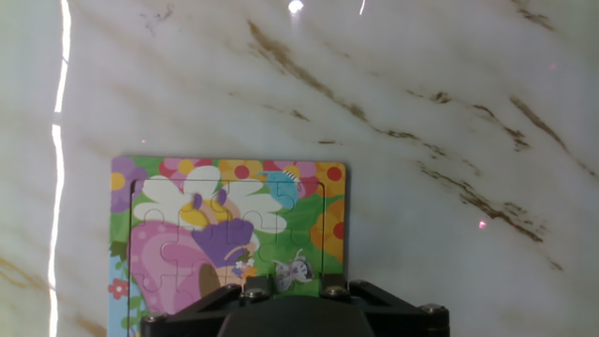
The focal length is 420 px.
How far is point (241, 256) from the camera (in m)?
0.266
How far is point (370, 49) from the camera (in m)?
0.269
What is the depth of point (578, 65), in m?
0.266
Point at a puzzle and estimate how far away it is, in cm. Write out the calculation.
Position in the image: (229, 238)
Opposite edges: (110, 246), (342, 251)
Size in the image = √((342 − 110)² + (251 − 246)²) = 232 px
Actual size ≈ 14.7 cm
Depth = focal length × actual size ÷ size in the image = 420 × 14.7 ÷ 232 = 26.6 cm
